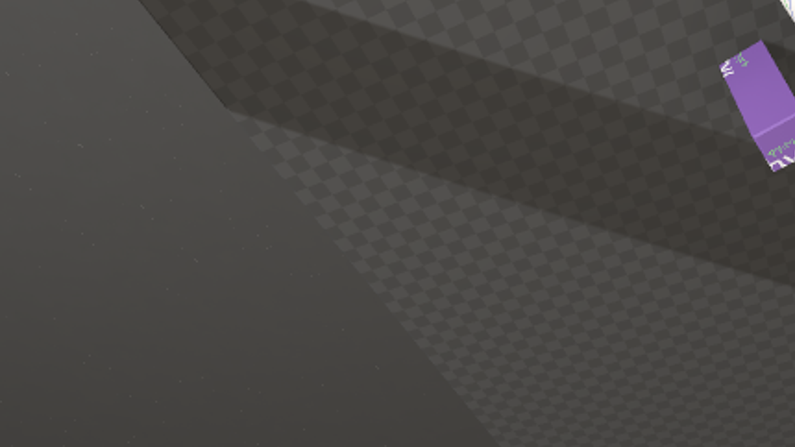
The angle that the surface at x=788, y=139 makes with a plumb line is 90 deg.
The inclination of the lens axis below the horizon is 49 deg.
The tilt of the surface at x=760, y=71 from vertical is 0 deg.
